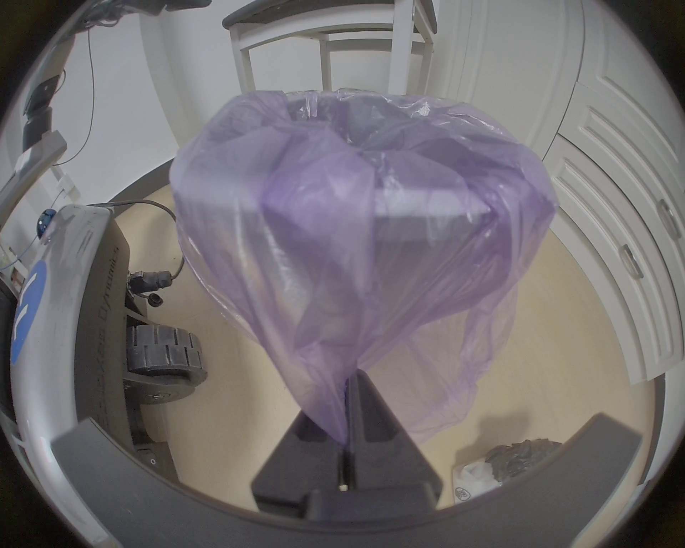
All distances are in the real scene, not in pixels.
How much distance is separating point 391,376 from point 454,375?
0.10 meters

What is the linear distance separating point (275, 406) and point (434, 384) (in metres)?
0.22

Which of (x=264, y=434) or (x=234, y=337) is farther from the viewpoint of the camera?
(x=234, y=337)

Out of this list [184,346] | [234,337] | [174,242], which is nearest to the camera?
[184,346]

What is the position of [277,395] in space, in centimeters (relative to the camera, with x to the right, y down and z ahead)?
(-8.8, 16.3, 21.4)

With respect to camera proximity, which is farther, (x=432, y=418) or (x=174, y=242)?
(x=174, y=242)

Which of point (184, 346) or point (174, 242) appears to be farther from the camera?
point (174, 242)

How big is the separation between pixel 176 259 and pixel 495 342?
654 millimetres

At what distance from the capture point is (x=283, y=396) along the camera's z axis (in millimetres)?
214

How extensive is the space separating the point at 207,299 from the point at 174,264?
162 mm

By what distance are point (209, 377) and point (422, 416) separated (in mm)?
312

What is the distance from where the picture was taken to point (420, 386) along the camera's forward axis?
21.7 cm

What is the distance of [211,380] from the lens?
8.62 inches

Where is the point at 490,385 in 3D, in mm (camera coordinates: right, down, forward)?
(222, 166, 205)

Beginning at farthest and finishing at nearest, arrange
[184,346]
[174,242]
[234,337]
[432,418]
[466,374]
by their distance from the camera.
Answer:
[174,242]
[234,337]
[466,374]
[432,418]
[184,346]

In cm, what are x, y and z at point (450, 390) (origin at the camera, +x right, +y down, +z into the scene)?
(15.1, 16.2, 20.9)

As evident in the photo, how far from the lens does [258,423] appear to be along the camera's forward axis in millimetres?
193

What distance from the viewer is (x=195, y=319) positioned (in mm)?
270

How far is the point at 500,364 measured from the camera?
21.9 centimetres

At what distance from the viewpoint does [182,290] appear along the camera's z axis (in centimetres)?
29.9

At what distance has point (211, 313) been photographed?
0.28m

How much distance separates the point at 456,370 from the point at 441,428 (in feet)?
0.27

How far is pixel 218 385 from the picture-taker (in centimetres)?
21.6
